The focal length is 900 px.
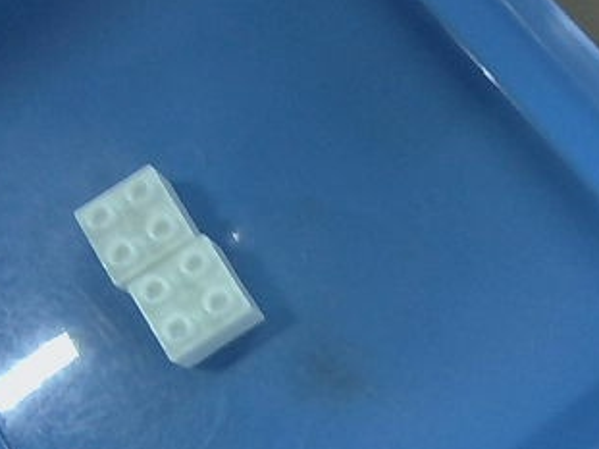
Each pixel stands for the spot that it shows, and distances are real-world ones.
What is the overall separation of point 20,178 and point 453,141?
6.44 inches

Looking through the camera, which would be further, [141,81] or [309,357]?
[141,81]

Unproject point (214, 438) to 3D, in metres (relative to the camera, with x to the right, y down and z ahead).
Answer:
(-0.029, 0.073, 0.308)

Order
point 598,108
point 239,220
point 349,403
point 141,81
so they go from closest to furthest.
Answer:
point 598,108 < point 349,403 < point 239,220 < point 141,81

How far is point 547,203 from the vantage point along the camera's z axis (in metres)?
0.307

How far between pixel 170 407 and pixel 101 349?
34 millimetres

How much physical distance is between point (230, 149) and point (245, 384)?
0.286ft

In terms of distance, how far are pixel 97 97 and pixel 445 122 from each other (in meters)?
0.134

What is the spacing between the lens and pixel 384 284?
0.311m

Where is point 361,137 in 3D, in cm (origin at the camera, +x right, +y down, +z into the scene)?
(2.3, -3.2, 32.7)

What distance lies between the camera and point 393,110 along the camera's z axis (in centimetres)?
32.8

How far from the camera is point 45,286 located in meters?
0.337

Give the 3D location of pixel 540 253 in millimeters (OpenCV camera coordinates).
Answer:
(83, 10, 302)

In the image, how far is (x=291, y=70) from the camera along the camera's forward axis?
34.0 centimetres

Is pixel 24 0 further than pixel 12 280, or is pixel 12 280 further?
pixel 24 0

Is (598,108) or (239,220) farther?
(239,220)

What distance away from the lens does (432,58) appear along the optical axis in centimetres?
33.0

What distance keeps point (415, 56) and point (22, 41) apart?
0.511ft

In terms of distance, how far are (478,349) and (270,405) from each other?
0.074 m

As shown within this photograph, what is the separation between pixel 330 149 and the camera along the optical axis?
0.329m

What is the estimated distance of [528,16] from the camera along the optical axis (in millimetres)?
292

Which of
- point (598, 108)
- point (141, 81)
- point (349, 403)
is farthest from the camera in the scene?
point (141, 81)

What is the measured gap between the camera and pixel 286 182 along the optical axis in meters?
0.329
